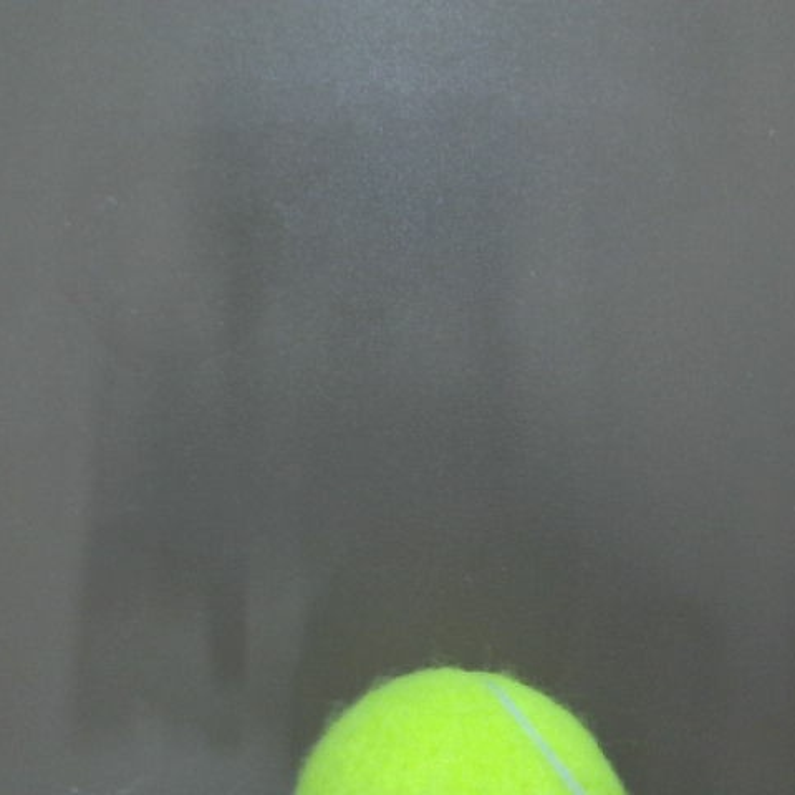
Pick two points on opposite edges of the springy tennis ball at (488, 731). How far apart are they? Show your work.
Physical size ≈ 5.5 cm
Edges: (327, 731), (588, 731)
Size in pixels = 588 - 327 = 261 px
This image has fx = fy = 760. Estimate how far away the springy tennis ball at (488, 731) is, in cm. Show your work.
Depth = focal length × physical size / size in pixels = 760 × 5.5 / 261 = 16.0 cm
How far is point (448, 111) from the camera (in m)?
0.220
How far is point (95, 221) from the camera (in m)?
0.210
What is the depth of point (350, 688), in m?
0.192
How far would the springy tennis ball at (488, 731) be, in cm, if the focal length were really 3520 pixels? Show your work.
Depth = focal length × physical size / size in pixels = 3520 × 5.5 / 261 = 74.2 cm
